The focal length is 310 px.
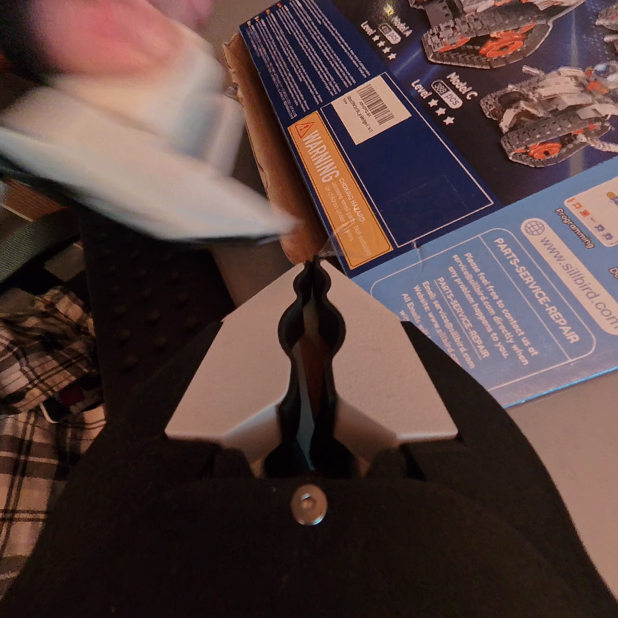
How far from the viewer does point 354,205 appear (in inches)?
5.92

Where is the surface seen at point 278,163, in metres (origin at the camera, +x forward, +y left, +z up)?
(0.183, 0.019, 0.090)

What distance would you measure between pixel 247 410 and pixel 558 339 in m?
0.110

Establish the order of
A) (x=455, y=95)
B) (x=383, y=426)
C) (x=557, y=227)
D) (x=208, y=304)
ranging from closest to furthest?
(x=383, y=426) → (x=557, y=227) → (x=455, y=95) → (x=208, y=304)

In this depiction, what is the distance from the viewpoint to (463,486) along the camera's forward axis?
5.7 centimetres

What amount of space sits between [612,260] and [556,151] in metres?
0.052

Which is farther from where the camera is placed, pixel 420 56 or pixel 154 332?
pixel 154 332

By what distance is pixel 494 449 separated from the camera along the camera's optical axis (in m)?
0.063

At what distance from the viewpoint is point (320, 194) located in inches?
6.23

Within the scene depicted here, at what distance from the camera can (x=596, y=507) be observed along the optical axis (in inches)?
4.85

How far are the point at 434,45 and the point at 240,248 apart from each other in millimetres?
175

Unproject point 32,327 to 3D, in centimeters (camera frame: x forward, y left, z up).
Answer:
(32.3, 28.7, -1.8)

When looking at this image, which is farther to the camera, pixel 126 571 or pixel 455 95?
pixel 455 95

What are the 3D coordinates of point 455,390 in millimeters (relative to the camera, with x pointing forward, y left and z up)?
(74, -35, -19)

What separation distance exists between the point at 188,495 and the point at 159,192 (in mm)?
81

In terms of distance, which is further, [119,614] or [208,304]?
[208,304]

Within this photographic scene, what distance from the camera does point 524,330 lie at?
0.371 ft

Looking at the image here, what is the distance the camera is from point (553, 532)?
52mm

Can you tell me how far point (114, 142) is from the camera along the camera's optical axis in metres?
0.086

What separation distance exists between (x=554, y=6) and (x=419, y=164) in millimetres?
109

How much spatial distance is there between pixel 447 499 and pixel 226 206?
3.69 inches

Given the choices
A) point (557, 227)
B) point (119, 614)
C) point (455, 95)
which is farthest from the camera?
point (455, 95)

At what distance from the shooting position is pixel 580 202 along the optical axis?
0.388ft
